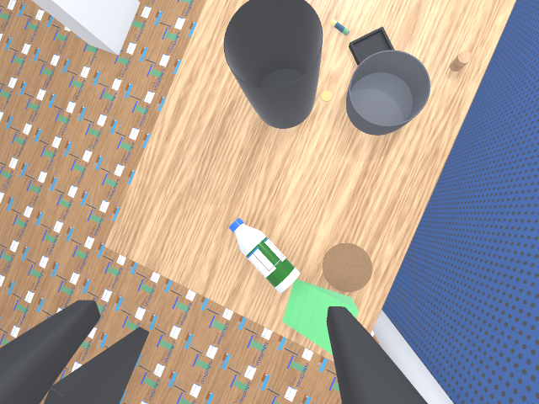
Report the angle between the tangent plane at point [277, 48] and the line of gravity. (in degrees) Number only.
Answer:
2
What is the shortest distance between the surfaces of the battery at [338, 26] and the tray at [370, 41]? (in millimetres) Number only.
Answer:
21
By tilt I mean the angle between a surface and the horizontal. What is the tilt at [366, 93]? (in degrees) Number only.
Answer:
0
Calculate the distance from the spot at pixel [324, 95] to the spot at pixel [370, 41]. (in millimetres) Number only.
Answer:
139
